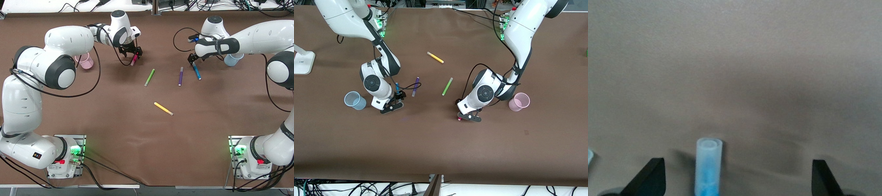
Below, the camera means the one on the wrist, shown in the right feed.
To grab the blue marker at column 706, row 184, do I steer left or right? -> Left.
